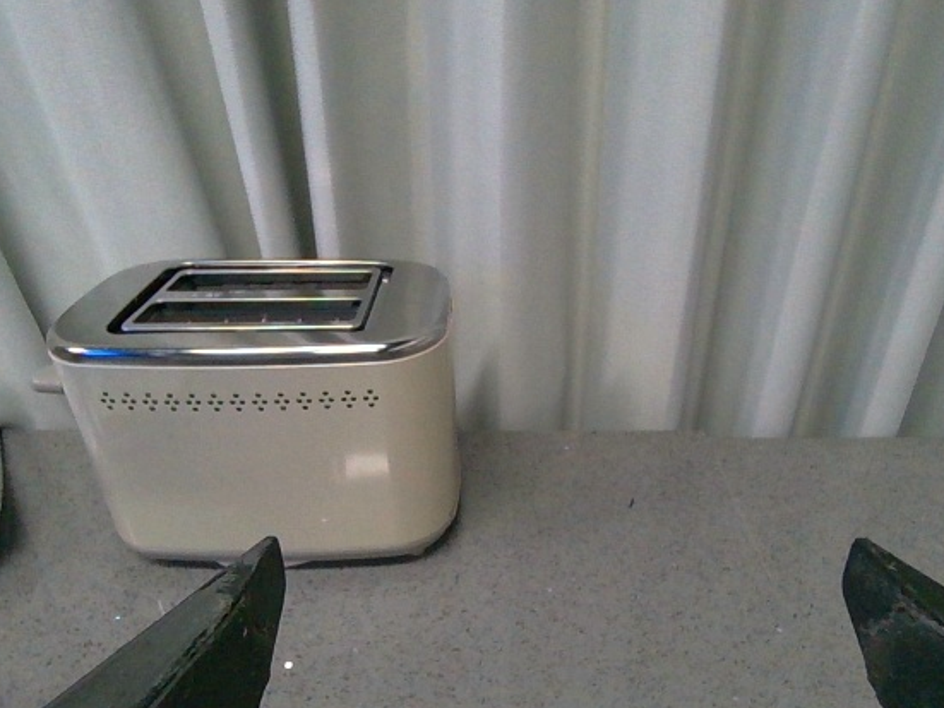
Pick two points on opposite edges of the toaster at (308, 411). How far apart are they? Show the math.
True size ~ 24.0 cm
Edge pixels: (75, 419), (455, 406)
Size in the image = sqrt((455 - 75)**2 + (419 - 406)**2) = 380 px
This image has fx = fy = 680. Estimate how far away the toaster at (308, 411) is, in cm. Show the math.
Distance from the camera = focal length * true size / size in the image = 680 * 24.0 / 380 = 42.9 cm
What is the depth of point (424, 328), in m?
0.422
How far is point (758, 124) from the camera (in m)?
0.548
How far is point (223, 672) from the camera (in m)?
0.080
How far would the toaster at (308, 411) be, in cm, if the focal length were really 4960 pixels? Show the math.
Distance from the camera = focal length * true size / size in the image = 4960 * 24.0 / 380 = 313.3 cm
